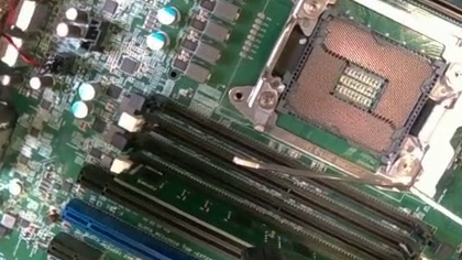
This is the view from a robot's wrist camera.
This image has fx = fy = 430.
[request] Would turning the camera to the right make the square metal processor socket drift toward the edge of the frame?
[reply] No
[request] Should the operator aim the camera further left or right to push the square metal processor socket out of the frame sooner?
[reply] Left
